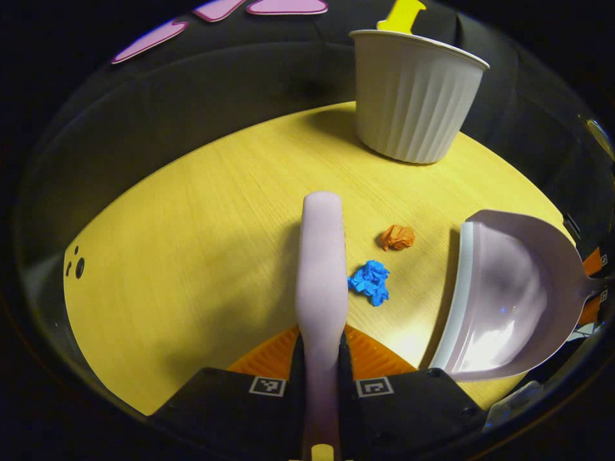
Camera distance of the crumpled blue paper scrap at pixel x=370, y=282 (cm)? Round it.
18
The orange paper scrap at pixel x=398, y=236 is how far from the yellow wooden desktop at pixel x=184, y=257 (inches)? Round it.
9
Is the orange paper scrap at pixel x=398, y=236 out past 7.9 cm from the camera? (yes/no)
yes
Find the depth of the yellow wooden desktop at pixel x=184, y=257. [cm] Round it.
21
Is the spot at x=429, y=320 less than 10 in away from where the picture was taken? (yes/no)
yes
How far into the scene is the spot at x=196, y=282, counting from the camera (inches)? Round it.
8
